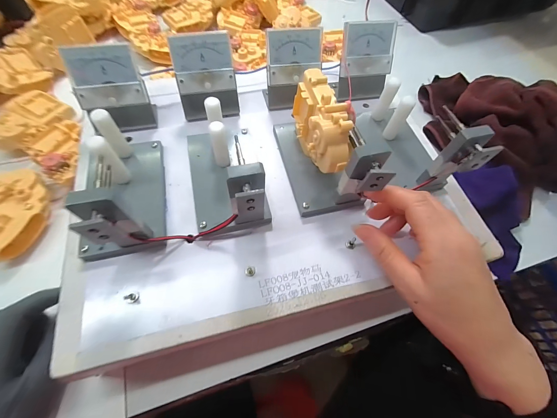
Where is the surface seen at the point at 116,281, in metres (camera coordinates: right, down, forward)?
(-0.137, 0.062, 0.217)

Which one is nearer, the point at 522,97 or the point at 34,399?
the point at 34,399

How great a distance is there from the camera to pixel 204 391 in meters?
0.25

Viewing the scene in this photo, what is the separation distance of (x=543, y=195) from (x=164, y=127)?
526mm

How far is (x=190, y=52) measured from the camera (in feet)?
0.88

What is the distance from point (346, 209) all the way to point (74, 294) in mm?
253

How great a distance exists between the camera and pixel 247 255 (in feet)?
0.77

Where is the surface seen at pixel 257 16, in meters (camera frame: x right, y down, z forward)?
(-0.041, -0.377, 0.503)

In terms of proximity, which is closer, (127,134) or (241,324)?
(241,324)

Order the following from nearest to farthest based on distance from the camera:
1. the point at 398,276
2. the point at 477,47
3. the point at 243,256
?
the point at 398,276, the point at 243,256, the point at 477,47

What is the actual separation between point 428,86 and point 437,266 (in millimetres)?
386

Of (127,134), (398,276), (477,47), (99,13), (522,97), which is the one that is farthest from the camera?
(477,47)

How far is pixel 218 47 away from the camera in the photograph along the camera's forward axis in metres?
0.27

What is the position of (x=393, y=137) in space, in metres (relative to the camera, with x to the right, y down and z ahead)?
(0.133, -0.082, 0.297)

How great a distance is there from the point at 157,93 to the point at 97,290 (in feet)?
0.83

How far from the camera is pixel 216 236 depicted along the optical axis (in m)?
0.24

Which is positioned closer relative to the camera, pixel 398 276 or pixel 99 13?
pixel 398 276

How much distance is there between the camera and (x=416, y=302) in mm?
195

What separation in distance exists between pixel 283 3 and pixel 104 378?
677 mm

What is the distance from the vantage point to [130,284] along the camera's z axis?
0.22 metres

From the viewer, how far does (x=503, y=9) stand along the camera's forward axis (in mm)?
579

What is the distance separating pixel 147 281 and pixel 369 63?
342 millimetres

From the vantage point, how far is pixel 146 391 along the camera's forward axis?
0.796ft
